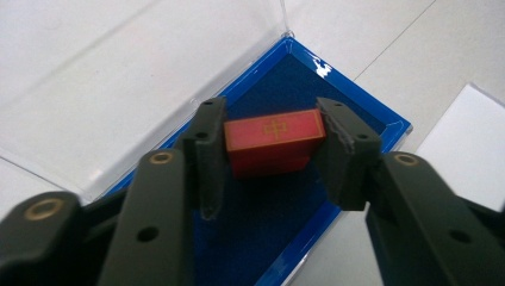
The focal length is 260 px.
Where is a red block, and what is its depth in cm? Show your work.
Pixel: (274, 140)
Edges: (226, 150), (324, 137)
Apparent size = sqrt((324 - 226)**2 + (150 - 137)**2) = 99 px
Physical size ~ 3.1 cm
Depth = focal length * physical size / apparent size = 260 * 3.1 / 99 = 8.1 cm
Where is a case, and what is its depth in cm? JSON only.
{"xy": [369, 113], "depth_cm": 13.4}
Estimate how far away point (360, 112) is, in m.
0.134
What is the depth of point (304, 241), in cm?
11.2
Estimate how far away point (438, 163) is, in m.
0.138
